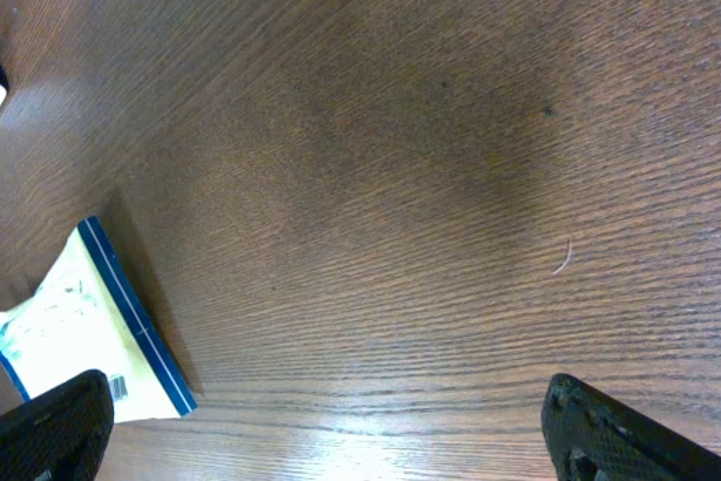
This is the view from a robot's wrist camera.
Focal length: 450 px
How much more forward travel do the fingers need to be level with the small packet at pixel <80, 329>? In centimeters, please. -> about 18.2 cm
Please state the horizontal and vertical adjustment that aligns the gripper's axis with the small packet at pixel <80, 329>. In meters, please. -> 0.174 m to the left, 0.120 m down
